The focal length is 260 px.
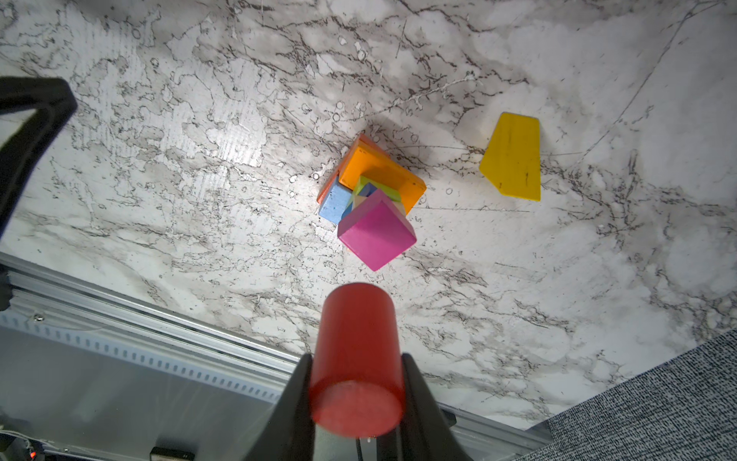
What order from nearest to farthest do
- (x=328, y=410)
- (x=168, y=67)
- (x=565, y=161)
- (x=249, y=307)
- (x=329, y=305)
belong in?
(x=328, y=410), (x=329, y=305), (x=168, y=67), (x=565, y=161), (x=249, y=307)

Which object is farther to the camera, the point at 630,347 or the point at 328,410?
the point at 630,347

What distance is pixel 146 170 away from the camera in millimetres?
211

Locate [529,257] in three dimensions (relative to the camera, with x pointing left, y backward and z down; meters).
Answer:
(-0.168, -0.251, 0.033)

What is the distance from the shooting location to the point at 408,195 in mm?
186

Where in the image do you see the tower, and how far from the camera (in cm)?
(379, 176), 17.9 cm

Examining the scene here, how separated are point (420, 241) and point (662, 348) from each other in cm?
35.6

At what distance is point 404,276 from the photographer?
0.27 meters

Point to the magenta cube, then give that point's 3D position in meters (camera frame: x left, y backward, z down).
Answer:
[376,231], at (-0.009, -0.130, 0.005)

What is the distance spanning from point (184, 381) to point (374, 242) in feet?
1.37

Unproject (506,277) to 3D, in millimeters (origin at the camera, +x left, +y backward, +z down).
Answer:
(-153, -265, 54)

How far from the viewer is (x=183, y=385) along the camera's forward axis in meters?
0.38

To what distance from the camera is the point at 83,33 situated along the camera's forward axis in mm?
164

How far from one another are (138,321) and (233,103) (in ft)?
0.96

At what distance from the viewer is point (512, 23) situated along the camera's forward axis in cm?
15.8

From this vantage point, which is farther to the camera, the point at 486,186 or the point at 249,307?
the point at 249,307

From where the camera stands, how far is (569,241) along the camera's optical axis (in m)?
0.24

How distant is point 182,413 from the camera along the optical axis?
0.43 metres

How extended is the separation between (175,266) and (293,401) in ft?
0.85
